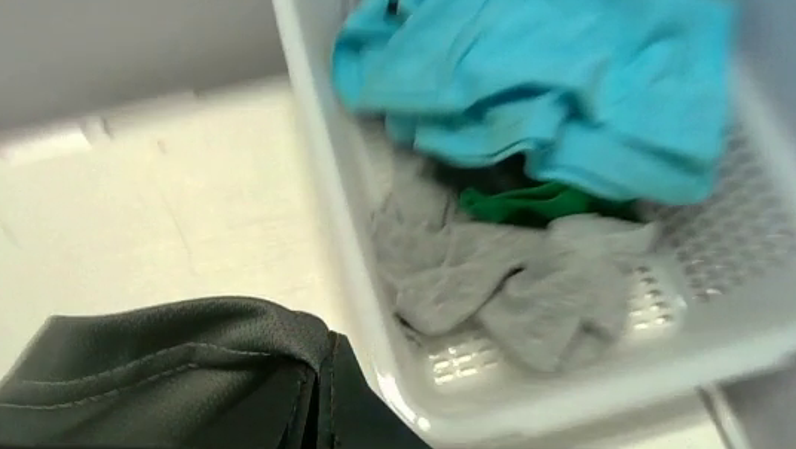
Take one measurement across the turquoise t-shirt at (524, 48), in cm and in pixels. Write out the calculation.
True span ~ 25.1 cm
Edge pixels: (342, 29), (729, 70)
Span in the image = sqrt((729 - 342)**2 + (70 - 29)**2) = 389 px
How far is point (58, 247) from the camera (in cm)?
44.0
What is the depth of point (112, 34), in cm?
42.7
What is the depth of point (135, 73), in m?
0.46
